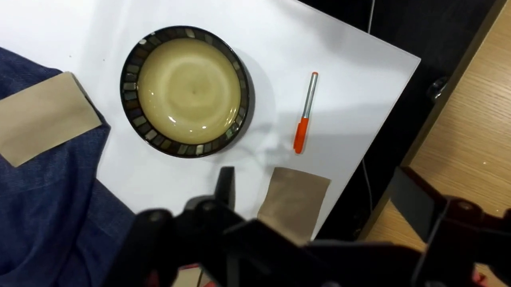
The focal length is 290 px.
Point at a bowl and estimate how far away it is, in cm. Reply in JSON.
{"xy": [189, 91], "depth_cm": 48.6}
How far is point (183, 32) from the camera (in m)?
0.43
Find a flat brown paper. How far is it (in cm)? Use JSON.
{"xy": [297, 195], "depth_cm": 54.6}
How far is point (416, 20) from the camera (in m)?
1.16
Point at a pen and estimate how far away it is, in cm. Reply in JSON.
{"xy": [306, 114], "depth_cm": 49.5}
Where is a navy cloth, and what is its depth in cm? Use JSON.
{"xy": [44, 211], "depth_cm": 49.8}
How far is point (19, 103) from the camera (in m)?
0.47
